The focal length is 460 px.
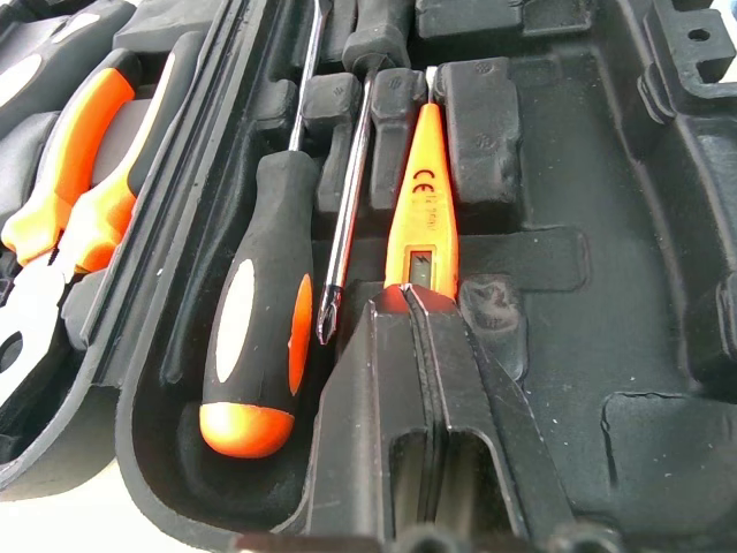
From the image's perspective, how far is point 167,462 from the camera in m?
0.098

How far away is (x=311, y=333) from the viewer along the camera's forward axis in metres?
0.115

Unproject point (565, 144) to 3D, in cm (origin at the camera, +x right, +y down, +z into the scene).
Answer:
(5.9, -4.0, 13.5)

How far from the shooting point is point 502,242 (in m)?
0.124

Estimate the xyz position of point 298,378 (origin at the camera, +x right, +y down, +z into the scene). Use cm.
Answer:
(-1.6, 2.4, 10.6)

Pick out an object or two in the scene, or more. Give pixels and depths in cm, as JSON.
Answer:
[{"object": "orange tester screwdriver", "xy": [425, 196], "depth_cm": 11.9}]

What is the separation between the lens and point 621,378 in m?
0.102

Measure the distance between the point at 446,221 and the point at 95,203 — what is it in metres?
0.102

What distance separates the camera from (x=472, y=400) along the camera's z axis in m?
0.061

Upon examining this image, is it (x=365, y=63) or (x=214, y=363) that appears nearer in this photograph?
(x=214, y=363)

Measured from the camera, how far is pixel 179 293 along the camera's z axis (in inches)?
4.56

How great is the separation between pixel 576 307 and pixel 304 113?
0.318ft

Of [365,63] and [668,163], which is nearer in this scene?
[668,163]

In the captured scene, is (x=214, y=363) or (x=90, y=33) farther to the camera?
(x=90, y=33)

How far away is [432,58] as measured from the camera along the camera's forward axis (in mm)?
162

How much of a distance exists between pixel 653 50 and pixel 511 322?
0.089m

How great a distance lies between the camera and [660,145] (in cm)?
11.7

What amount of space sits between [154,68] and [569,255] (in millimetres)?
175
